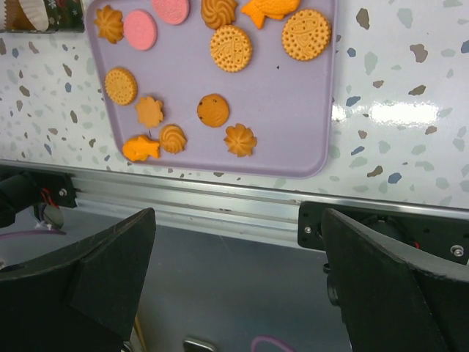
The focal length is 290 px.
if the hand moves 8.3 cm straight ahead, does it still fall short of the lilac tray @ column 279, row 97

Yes.

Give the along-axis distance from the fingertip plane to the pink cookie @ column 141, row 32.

10.9 in.

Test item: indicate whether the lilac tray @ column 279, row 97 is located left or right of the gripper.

Right.

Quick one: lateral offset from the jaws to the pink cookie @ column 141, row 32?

Left by 4.7 in.

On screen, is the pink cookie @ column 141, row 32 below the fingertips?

No.

